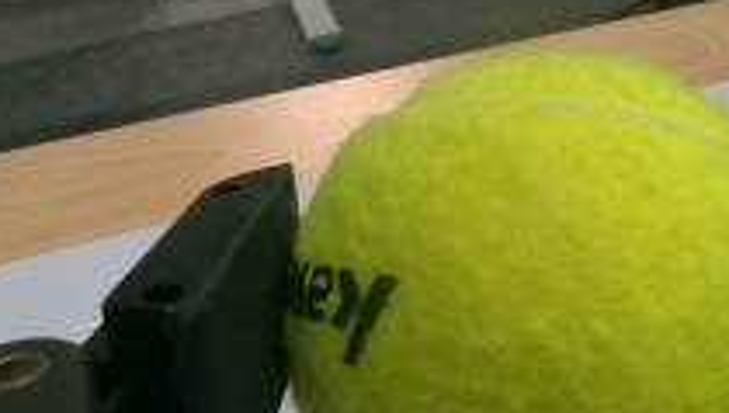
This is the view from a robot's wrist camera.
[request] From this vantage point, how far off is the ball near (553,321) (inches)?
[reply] Roughly 3.0 inches.
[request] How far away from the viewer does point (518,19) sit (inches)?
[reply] Roughly 68.0 inches.
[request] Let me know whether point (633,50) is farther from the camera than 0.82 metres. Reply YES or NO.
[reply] NO.
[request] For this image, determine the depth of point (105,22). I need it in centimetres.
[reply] Roughly 175.0 centimetres.
